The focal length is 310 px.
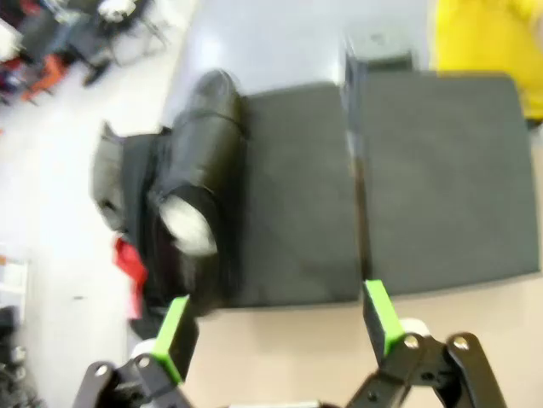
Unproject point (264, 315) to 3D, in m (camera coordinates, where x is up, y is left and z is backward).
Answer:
(-0.143, 0.009, -0.382)

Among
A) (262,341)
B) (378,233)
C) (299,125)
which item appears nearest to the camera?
(378,233)

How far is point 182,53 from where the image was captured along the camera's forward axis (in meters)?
2.06

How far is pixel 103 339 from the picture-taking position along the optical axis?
1.45 meters

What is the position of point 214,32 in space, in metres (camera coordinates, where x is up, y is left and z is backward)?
(1.286, 0.428, -2.048)

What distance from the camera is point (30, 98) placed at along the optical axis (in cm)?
279.3

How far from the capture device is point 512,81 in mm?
272

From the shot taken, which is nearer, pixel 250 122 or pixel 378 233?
pixel 378 233

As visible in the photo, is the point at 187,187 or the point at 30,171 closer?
the point at 187,187

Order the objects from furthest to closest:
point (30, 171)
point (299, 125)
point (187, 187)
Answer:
point (30, 171), point (299, 125), point (187, 187)

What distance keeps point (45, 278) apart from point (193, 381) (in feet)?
6.63

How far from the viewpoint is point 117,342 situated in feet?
4.66

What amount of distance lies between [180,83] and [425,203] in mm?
1981

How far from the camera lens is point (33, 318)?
1645 millimetres

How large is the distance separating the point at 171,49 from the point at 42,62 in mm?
2054

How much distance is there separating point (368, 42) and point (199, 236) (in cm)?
112.6

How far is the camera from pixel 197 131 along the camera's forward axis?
305mm

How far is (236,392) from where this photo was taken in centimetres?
35.5

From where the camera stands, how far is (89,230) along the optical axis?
173.2 centimetres

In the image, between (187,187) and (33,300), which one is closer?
(187,187)

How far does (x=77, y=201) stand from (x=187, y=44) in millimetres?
1397

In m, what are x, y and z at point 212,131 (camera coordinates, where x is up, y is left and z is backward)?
(0.072, 0.059, -0.302)

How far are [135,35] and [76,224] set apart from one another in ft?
6.04
